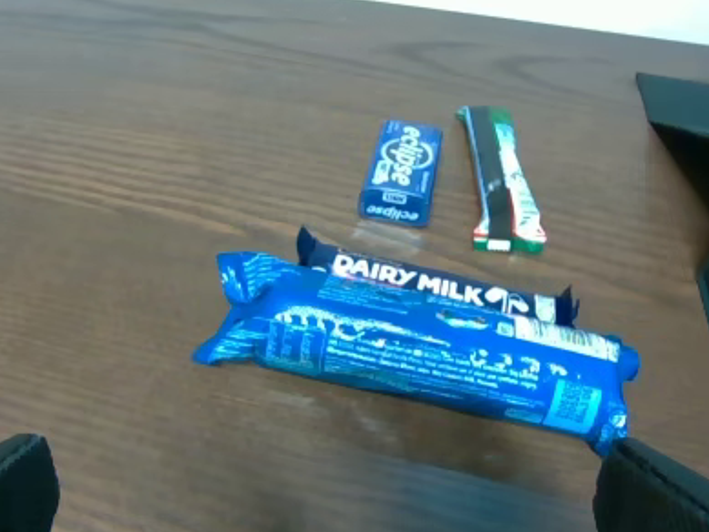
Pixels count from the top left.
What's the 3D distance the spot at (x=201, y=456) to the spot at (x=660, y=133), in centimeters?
39.6 cm.
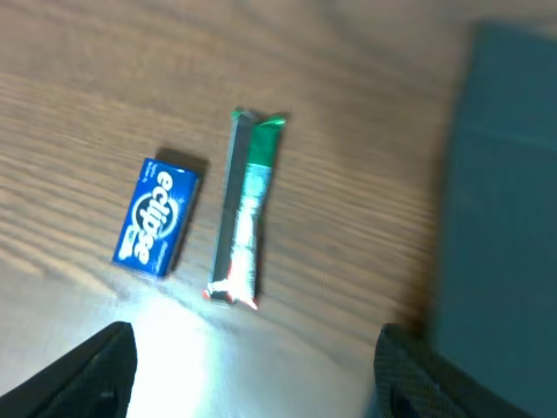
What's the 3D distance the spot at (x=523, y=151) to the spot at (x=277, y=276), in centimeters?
18.6 cm.
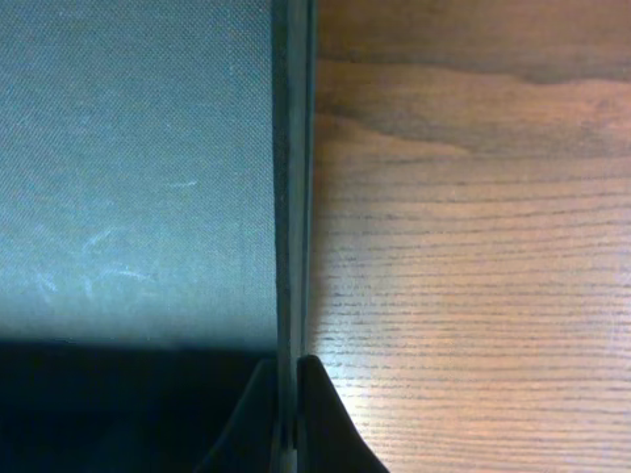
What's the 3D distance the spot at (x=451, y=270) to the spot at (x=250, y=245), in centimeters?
6.8 cm.
